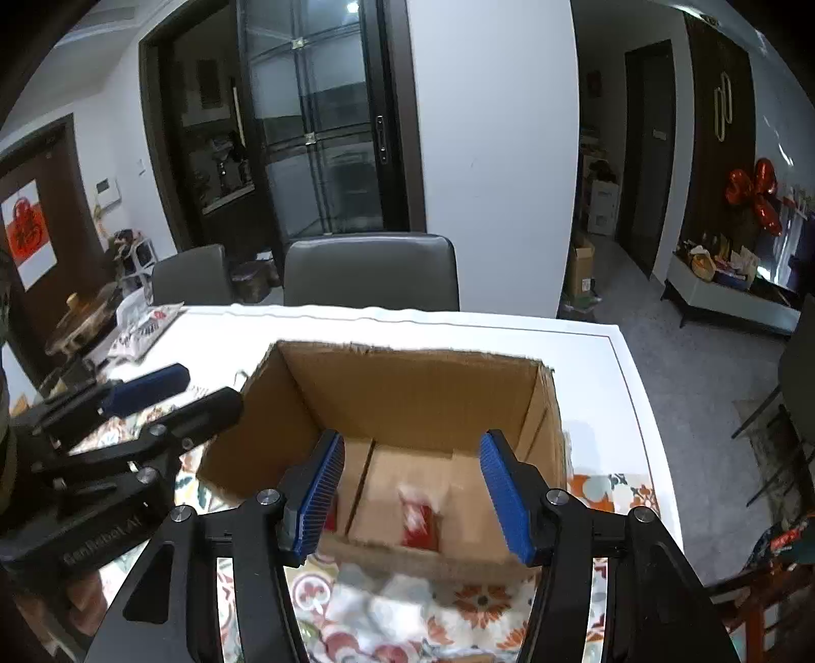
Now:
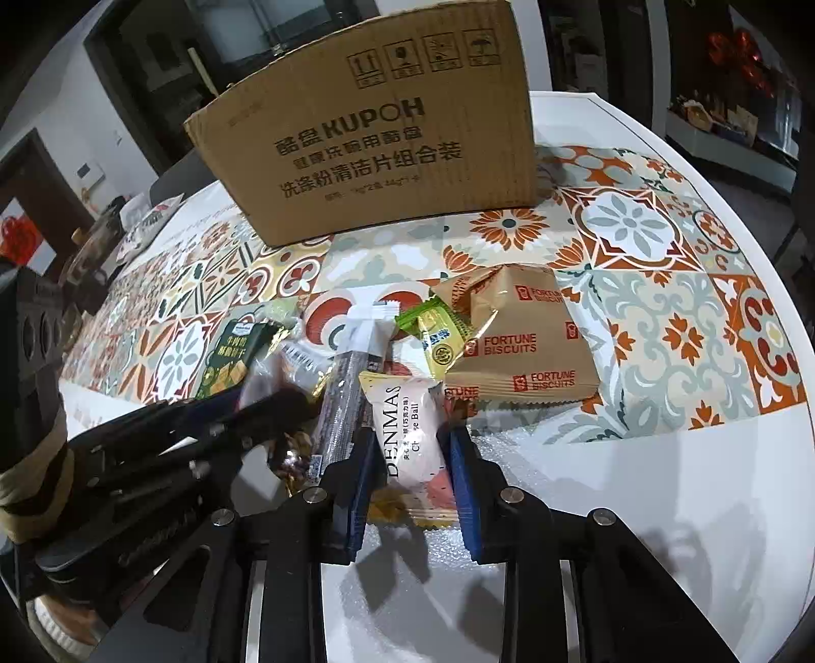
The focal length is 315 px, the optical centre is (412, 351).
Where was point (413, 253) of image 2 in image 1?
[406, 615]
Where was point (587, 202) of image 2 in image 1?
hidden
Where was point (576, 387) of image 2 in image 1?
out of view
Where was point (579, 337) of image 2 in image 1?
out of view
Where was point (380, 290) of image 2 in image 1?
[379, 640]
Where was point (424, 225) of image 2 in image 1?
[418, 586]
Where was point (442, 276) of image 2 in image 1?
[423, 641]
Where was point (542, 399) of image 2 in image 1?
out of view
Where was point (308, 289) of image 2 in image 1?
[322, 613]
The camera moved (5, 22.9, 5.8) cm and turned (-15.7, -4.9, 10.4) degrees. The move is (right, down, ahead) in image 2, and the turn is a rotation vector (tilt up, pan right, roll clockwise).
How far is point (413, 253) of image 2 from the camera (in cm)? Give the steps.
In image 1: (406, 615)
Lens distortion: too large to triangulate
Depth ≈ 20.1 cm
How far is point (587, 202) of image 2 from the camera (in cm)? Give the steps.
In image 1: hidden, so can't triangulate
Depth ≈ 18.9 cm
